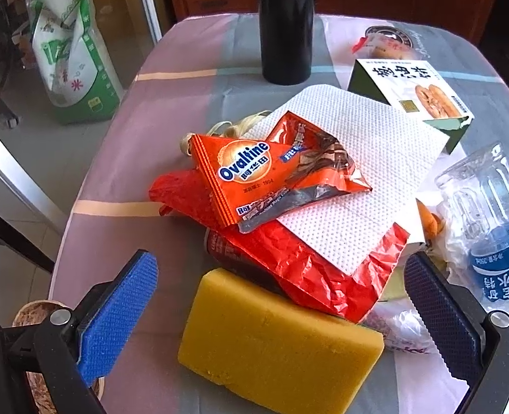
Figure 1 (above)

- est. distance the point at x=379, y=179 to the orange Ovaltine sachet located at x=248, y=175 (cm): 8.7
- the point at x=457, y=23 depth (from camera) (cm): 86.6
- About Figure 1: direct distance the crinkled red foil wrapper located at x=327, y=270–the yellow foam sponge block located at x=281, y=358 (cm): 5.8
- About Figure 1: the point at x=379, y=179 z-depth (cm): 19.0
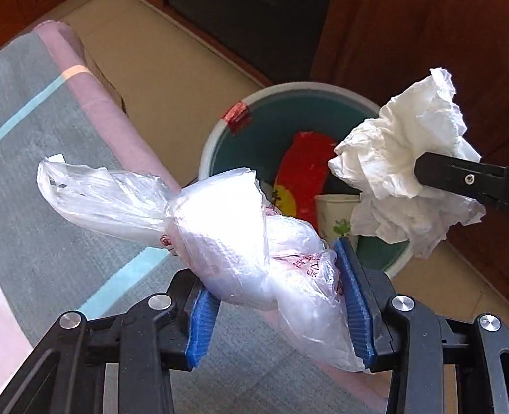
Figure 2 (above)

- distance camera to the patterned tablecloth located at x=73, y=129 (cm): 22.6
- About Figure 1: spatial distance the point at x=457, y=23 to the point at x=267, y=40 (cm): 111.6
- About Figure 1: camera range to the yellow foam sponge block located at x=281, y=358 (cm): 15.8
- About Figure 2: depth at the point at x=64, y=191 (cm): 8.8
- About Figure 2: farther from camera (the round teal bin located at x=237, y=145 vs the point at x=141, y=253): round teal bin located at x=237, y=145
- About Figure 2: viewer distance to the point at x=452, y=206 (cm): 14.1
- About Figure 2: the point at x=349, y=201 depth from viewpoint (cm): 37.8
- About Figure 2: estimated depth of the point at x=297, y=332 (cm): 9.2
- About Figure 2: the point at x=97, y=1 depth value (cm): 97.3
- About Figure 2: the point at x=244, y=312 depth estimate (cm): 18.8
